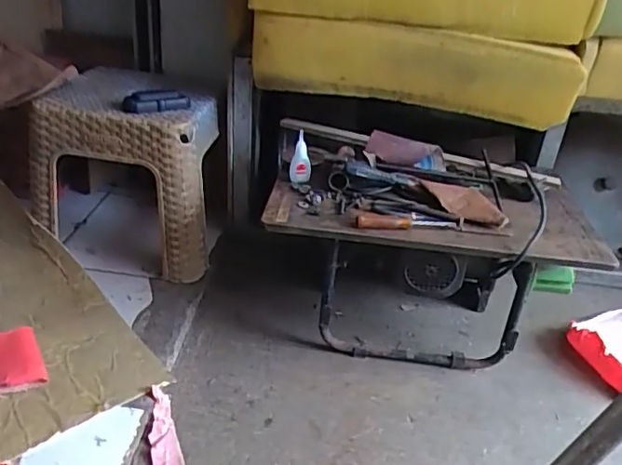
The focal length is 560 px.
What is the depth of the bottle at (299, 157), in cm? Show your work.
Opposite edges: (300, 129), (299, 184)
Real size ≈ 8.7 cm
Apparent size = √((300 - 299)² + (184 - 129)²) = 55 px
Depth = focal length · real size / apparent size = 560 · 8.7 / 55 = 88.6 cm
